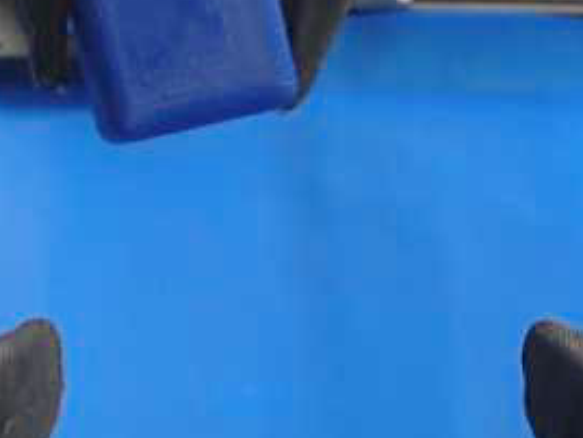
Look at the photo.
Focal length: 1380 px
**I'd like the distance from the camera to pixel (499, 378). Roughly is fine.**
52 centimeters

**I'd like the distance from the camera to pixel (579, 419). Roughly is fine.**
14 centimeters

**I'd like the distance from the camera to pixel (395, 393). Roughly is fine.**
51 centimeters

**I'd like the distance from the camera to pixel (334, 263). Roughly is fine.**
56 centimeters

**I'd like the distance from the camera to pixel (163, 152). Roughly is fine.**
60 centimeters

**I'd like the distance from the camera to pixel (467, 237). Roughly is fine.**
58 centimeters

**From the camera, how far is pixel (341, 168)? Roughly is fine.**
60 centimeters

**Find the real distance, not the image one, between pixel (579, 419) and pixel (499, 378). Roughly is fine.**
38 centimeters

